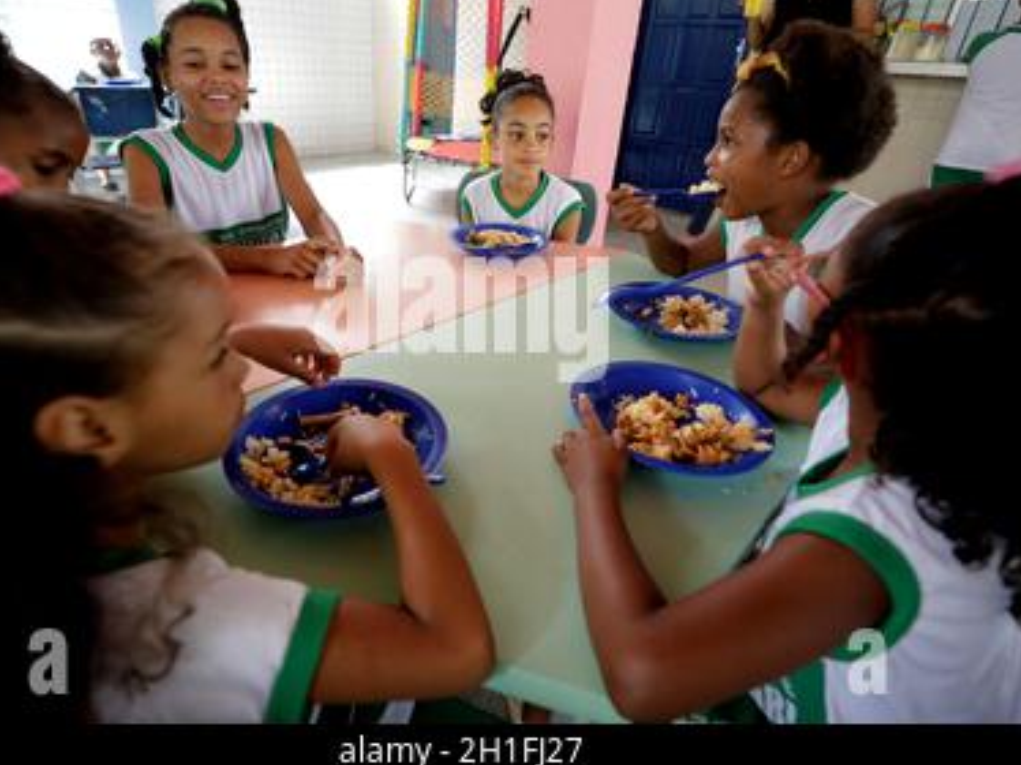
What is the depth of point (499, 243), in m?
1.584
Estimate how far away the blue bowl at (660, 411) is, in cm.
93.0
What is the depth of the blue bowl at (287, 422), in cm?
80.3
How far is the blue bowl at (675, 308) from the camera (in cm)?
127.8
